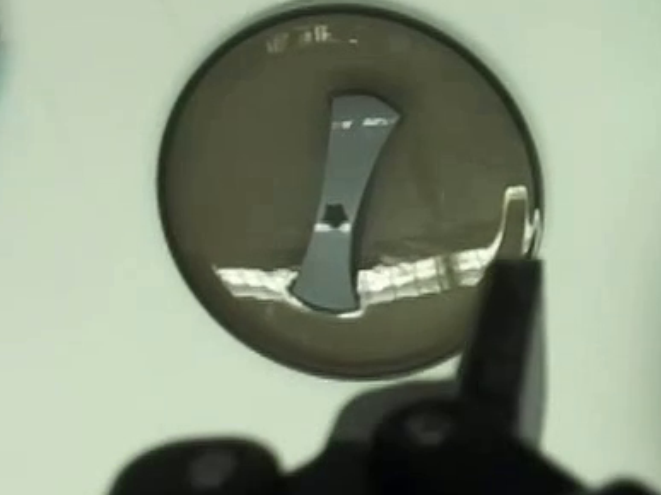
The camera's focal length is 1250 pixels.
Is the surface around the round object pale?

Yes, the surface around it is pale.

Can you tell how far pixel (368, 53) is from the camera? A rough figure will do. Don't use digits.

three hundred sixty millimetres

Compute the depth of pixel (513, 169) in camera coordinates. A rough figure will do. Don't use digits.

three hundred sixty millimetres

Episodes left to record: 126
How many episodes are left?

126 episodes

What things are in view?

A shiny brown disc, a grey bow-shaped piece with a dark mark, a pale surface and a black gripper are in view.

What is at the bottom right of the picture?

It's part of a black robot gripper.

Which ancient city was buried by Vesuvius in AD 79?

Pompeii

